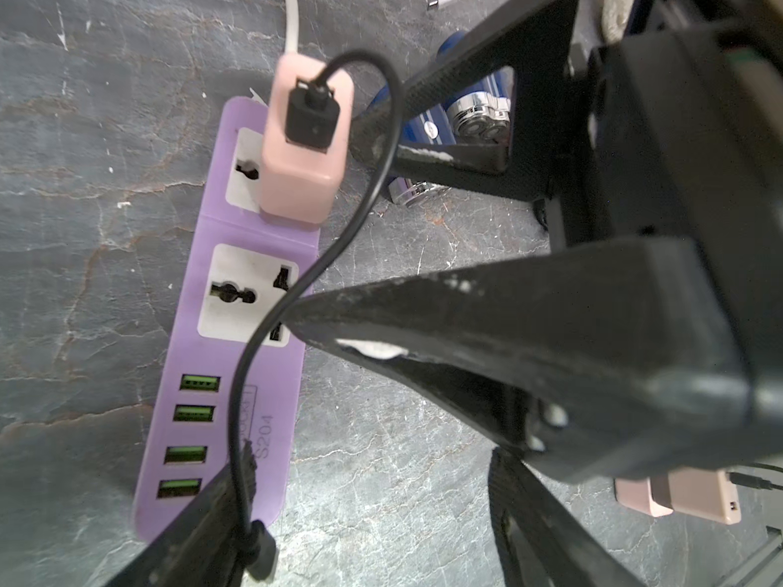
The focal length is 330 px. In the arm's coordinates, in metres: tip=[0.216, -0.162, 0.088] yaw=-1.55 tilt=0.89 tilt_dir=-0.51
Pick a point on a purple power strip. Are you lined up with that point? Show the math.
Purple power strip: at (203, 356)
Spot straight below the gripper: (297, 440)
Gap right in the image ≈ -0.040 m
Gap up in the image ≈ 0.033 m
Image right, in the arm's axes = (cos(yaw), sin(yaw)) = (cos(-1.55), sin(-1.55)) = (0.021, -1.000)
Image up, in the arm's axes = (-sin(yaw), cos(yaw)) = (1.000, 0.021)
Move = gap right × image right + gap up × image up = -0.040 × (0.021, -1.000) + 0.033 × (1.000, 0.021) = (0.032, 0.041) m
Target = tip + move = (0.216, -0.162) + (0.032, 0.041) = (0.248, -0.121) m
Length of the move = √(0.032² + 0.041²) = 0.052 m
Lined up (within 0.02 m)? 0.052 ≥ 0.02, so no
